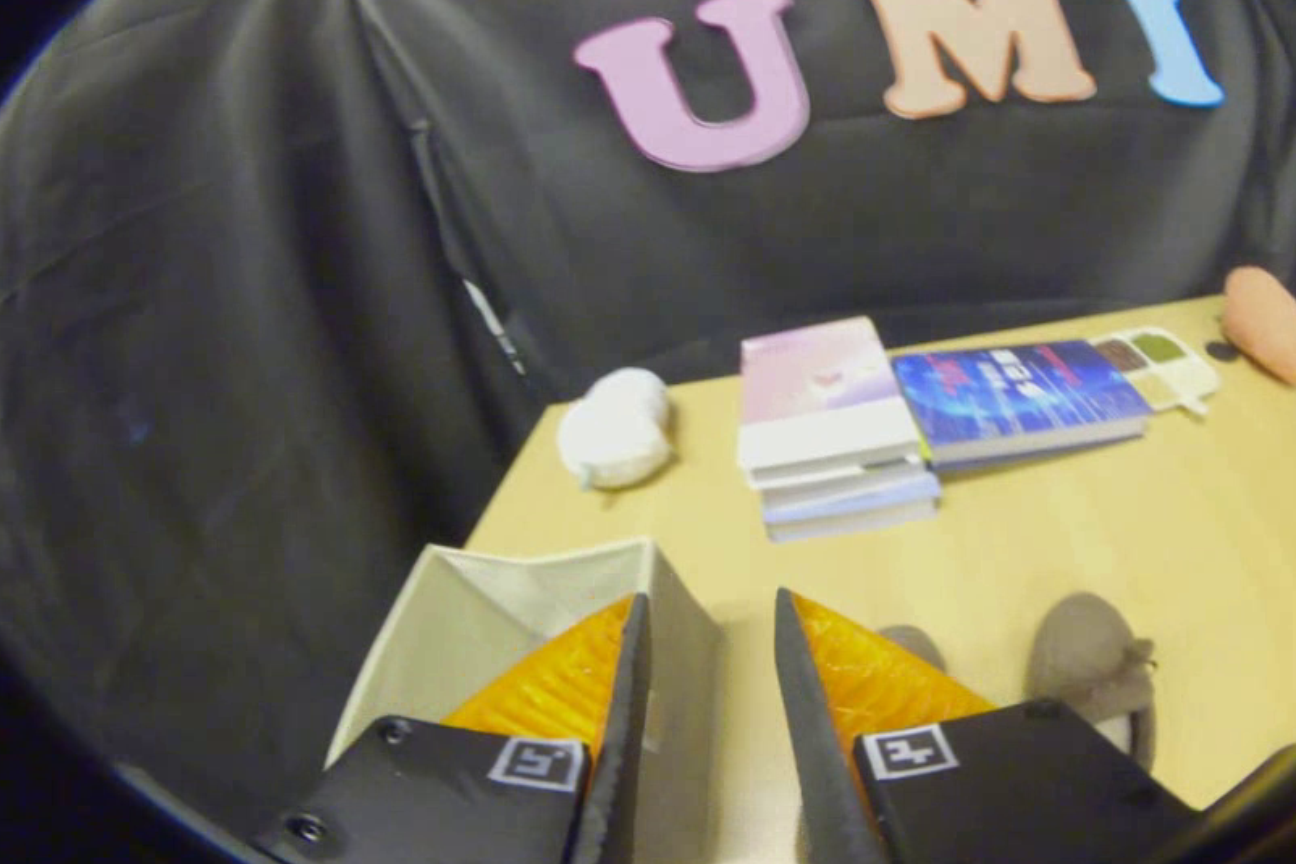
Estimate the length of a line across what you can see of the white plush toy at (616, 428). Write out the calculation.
True size ≈ 13.9 cm
Edge pixels: (557, 433), (668, 425)
Size in pixels = √((668 - 557)² + (433 - 425)²) = 111 px
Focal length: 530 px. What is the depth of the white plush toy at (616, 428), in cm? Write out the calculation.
Depth = focal length · true size / size in pixels = 530 · 13.9 / 111 = 66.4 cm
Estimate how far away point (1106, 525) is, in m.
0.394
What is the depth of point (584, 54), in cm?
65.8
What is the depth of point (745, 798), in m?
0.283
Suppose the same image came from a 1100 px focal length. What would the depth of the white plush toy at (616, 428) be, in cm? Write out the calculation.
Depth = focal length · true size / size in pixels = 1100 · 13.9 / 111 = 137.7 cm
